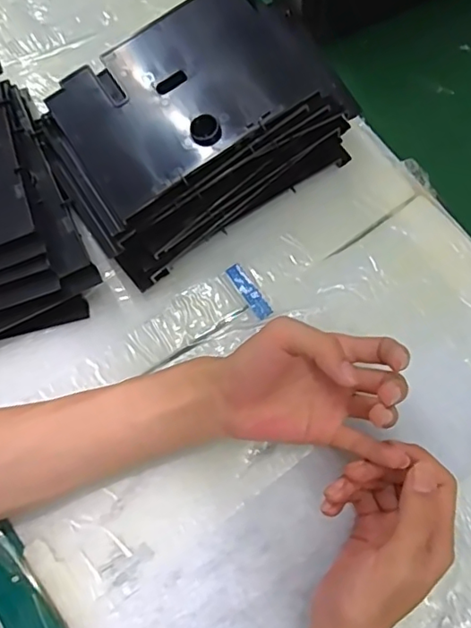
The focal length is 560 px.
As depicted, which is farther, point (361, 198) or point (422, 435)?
point (361, 198)

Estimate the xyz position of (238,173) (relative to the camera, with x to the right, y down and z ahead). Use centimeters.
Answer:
(0.6, -10.0, 39.8)

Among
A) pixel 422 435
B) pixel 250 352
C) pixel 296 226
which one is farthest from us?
pixel 296 226

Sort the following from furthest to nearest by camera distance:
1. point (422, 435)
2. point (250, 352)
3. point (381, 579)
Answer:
point (422, 435), point (250, 352), point (381, 579)

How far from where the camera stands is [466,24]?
1.957ft

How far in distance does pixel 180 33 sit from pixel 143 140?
8.7 centimetres

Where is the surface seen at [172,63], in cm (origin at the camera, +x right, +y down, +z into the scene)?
(-4.2, -18.0, 40.3)

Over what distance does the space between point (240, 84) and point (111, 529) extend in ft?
1.04

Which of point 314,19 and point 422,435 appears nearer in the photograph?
point 422,435

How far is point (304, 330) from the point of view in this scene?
0.33m

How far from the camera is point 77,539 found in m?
0.39

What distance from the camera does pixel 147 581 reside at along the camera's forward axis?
37.8cm

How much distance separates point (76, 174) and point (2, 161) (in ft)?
0.17

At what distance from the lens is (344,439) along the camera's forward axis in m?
0.35

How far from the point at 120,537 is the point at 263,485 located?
102 millimetres

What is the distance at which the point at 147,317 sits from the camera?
0.43 metres

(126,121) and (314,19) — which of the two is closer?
(126,121)

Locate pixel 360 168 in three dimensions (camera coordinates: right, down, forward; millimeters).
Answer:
(107, -121, 451)

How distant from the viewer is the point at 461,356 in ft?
1.31

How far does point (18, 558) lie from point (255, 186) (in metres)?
0.31

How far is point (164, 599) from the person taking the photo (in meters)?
0.37

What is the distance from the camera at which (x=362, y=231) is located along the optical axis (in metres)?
0.44

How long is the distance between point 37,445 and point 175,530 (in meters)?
0.11
